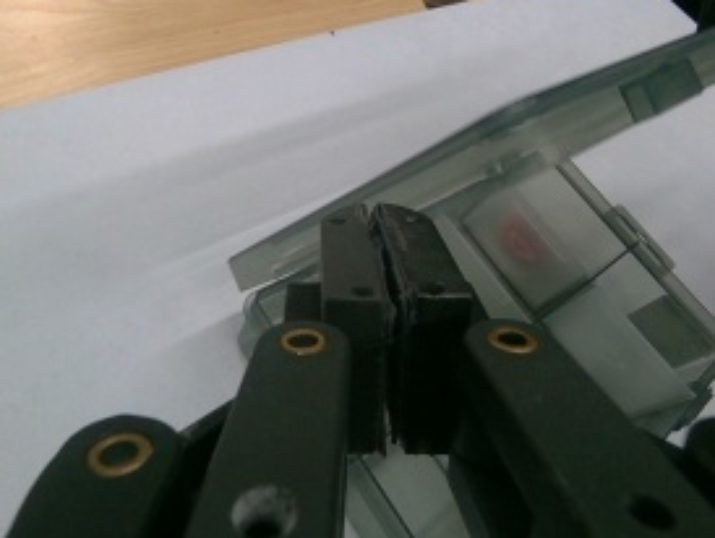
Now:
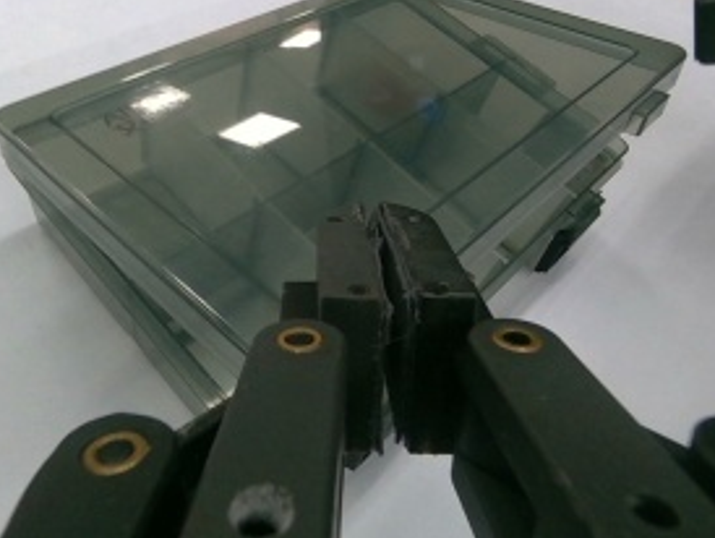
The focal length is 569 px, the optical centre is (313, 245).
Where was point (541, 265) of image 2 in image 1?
hidden
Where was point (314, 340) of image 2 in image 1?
on the gripper
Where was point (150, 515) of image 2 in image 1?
on the gripper
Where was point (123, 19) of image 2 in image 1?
[295, 126]
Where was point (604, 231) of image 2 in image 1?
hidden
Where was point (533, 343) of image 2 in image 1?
on the gripper
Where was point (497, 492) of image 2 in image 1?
on the gripper
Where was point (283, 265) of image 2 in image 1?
hidden
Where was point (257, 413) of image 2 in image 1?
on the gripper
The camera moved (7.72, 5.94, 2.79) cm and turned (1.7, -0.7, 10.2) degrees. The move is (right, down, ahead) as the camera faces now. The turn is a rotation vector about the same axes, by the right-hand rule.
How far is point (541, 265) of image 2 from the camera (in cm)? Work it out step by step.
Same point in image 1: hidden, so can't triangulate
Depth by eye: about 23.1 cm
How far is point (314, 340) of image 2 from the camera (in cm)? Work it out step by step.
Same point in image 1: it moves with the camera, so can't triangulate
Depth by eye: about 7.2 cm
